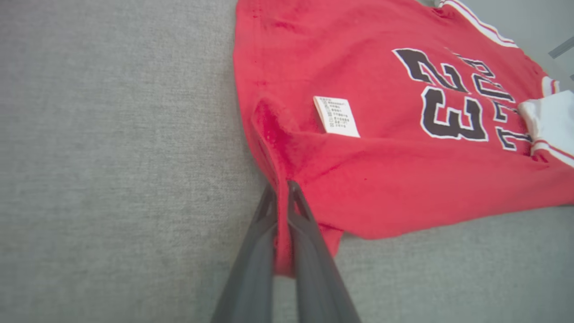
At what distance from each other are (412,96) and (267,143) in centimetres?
12.6

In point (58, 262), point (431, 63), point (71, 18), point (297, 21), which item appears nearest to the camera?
point (58, 262)

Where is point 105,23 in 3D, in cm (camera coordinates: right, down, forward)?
(-11.2, -9.2, 12.8)

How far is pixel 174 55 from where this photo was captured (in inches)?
5.22

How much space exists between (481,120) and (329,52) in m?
0.149

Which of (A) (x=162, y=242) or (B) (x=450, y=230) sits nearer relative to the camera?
(A) (x=162, y=242)

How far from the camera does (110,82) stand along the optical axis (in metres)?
0.115

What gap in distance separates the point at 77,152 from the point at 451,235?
22.3cm

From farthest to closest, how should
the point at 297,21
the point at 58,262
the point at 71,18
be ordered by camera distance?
the point at 297,21 > the point at 71,18 > the point at 58,262

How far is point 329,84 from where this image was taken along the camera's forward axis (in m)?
0.153

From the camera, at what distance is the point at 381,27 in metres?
0.199

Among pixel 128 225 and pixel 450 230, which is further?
pixel 450 230

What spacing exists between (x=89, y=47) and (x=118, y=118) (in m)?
0.052

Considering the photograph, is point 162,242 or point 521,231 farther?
point 521,231

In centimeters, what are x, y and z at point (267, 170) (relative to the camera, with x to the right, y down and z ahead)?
(-1.1, -0.1, 11.2)

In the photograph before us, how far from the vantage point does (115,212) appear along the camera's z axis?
9.7 cm

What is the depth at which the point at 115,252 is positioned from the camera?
0.304 ft

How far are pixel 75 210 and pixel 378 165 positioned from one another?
15.7cm

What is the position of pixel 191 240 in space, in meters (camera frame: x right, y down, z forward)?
(-0.046, 0.032, 0.103)

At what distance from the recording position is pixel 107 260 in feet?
0.298

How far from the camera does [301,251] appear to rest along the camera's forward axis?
0.071 meters

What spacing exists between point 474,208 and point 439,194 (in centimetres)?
3.5

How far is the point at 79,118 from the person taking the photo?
104 mm
